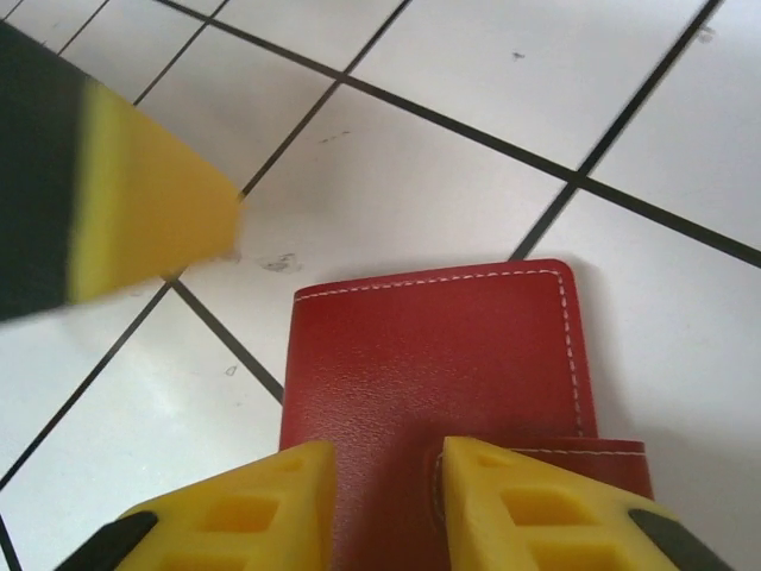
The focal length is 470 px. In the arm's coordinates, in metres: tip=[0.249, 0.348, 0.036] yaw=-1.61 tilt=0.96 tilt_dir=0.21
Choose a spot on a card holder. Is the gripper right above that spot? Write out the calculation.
Card holder: pixel (440, 357)
Spot straight below the gripper: (408, 469)
Gap right in the image: about 0.009 m
Gap up in the image: about 0.024 m
Image right, in the arm's axes = (cos(yaw), sin(yaw)) = (cos(-1.61), sin(-1.61)) = (-0.039, -0.999)
Image up, in the arm's axes = (-sin(yaw), cos(yaw)) = (0.999, -0.039)
Move = gap right * image right + gap up * image up = 0.009 * (-0.039, -0.999) + 0.024 * (0.999, -0.039) = (0.024, -0.010) m
New position = tip + move = (0.249, 0.348) + (0.024, -0.010) = (0.273, 0.338) m
Distance to move = sqrt(0.024^2 + (-0.010)^2) = 0.026 m
Lined up (within 0.02 m)? 0.026 >= 0.02, so no
